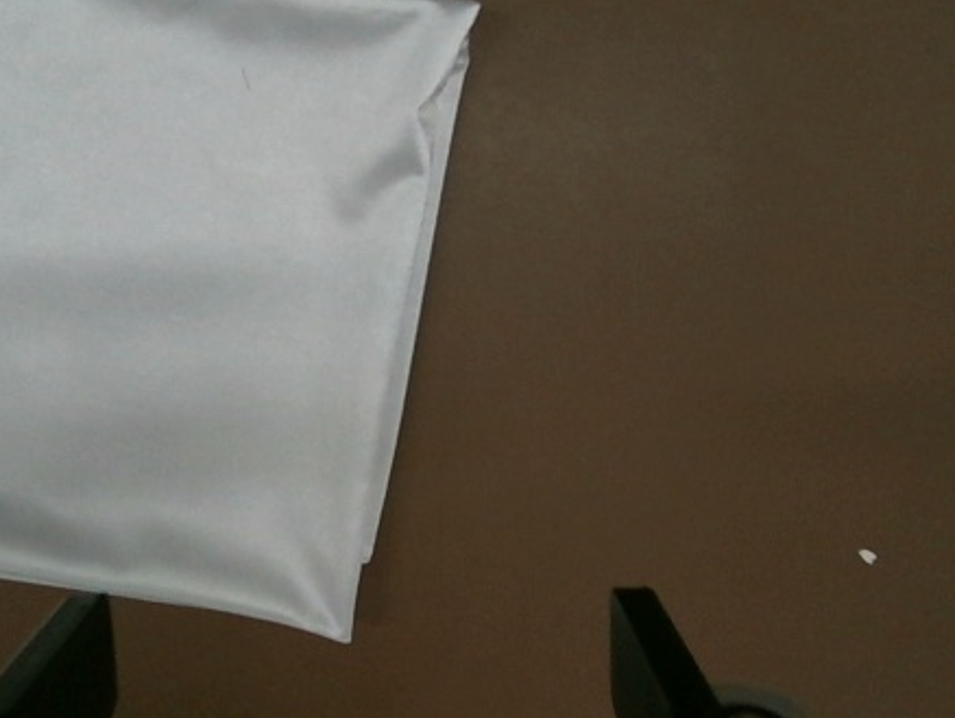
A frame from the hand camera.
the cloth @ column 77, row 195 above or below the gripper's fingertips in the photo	above
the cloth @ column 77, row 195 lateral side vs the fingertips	left
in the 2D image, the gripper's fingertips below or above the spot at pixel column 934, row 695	above
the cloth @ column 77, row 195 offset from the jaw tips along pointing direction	28.8 cm
